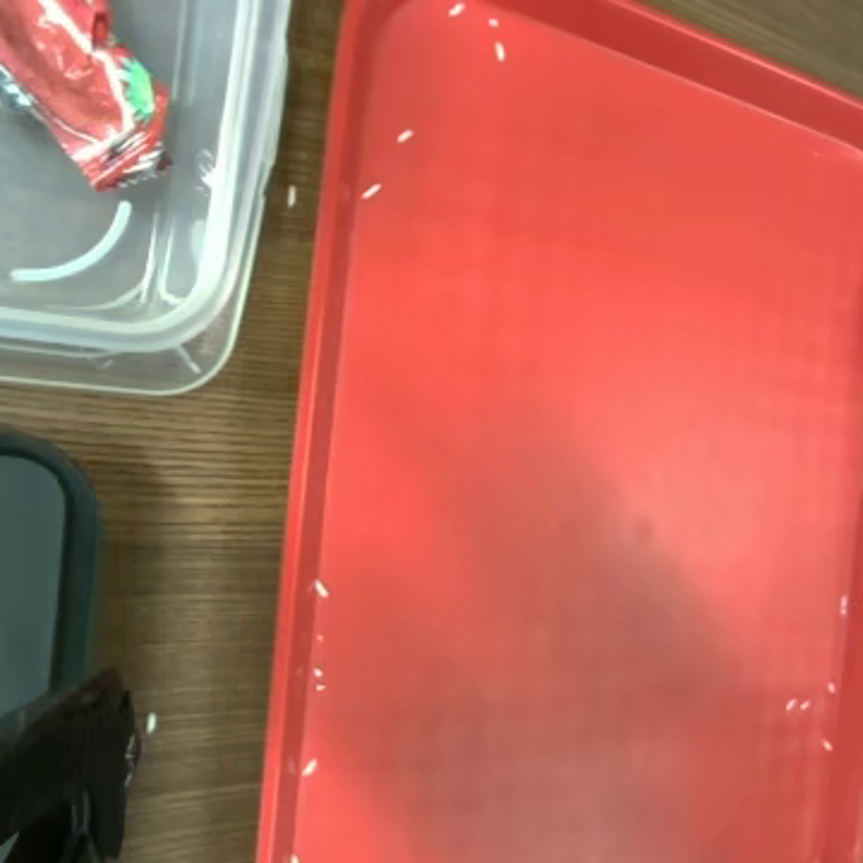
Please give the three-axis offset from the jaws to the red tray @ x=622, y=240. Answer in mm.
The end effector reaches the red tray @ x=622, y=240 with its fingertips after moving 42 mm to the right, 4 mm up and 249 mm forward.
